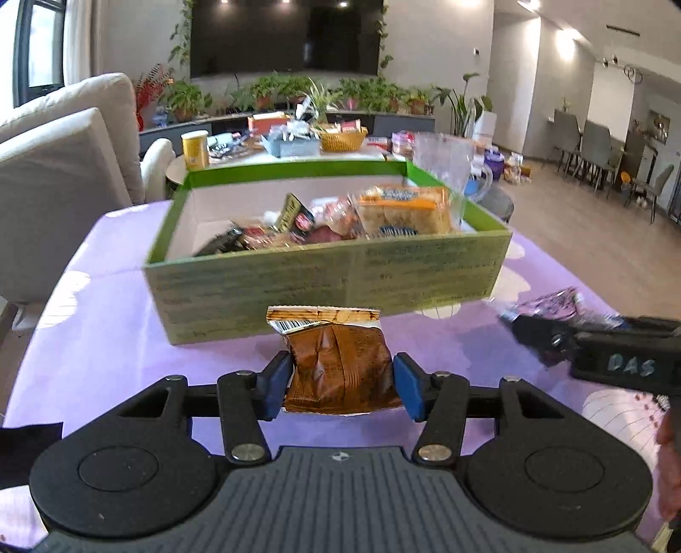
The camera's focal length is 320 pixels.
**Question:** What's the depth of the spot at x=396, y=46 in this frame? A rough figure will do. Use a full sentence.
**Answer:** Seen from the camera, the spot at x=396, y=46 lies at a depth of 2.2 m.

**Question:** What's the distance between the spot at x=475, y=116 and the spot at x=406, y=98? A rough figure will do. Use a full sentence.
**Answer:** Measured point to point, the spot at x=475, y=116 and the spot at x=406, y=98 are 0.7 m apart.

**Question:** Which has more distance from the camera: the spot at x=361, y=101 or the spot at x=254, y=468? Use a full sentence.
**Answer:** Between the spot at x=254, y=468 and the spot at x=361, y=101, the one lying at greater depth is the spot at x=361, y=101.

